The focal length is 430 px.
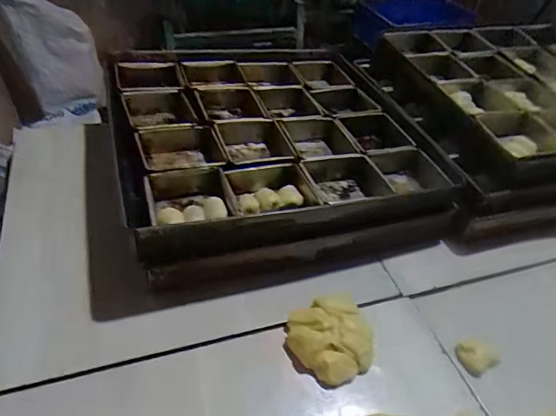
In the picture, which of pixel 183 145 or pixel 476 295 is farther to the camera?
pixel 183 145

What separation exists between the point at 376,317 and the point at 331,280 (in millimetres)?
75

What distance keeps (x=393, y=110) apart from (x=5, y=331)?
27.42 inches

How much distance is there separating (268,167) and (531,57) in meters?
0.70

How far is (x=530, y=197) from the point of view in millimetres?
629

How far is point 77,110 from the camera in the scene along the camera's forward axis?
1931mm

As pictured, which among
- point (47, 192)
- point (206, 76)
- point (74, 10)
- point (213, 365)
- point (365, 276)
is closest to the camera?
point (213, 365)

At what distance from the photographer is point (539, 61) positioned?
2.942 ft

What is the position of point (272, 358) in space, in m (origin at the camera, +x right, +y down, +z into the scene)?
(-0.006, 0.169, 0.477)

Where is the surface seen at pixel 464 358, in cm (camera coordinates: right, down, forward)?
(22.4, 18.1, 50.6)

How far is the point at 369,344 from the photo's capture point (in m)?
0.49

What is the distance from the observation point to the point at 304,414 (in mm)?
440

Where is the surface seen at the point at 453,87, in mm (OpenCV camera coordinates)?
(326, -223, 801)

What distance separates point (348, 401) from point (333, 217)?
214 millimetres

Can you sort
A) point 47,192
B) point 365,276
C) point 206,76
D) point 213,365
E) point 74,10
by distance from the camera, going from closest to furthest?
point 213,365 → point 365,276 → point 47,192 → point 206,76 → point 74,10

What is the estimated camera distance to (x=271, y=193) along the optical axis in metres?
0.58

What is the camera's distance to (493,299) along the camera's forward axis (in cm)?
60.2

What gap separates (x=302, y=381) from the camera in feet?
1.52

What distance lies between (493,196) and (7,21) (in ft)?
6.48

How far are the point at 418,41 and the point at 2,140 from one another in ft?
4.18

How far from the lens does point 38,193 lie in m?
0.67

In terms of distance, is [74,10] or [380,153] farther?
[74,10]
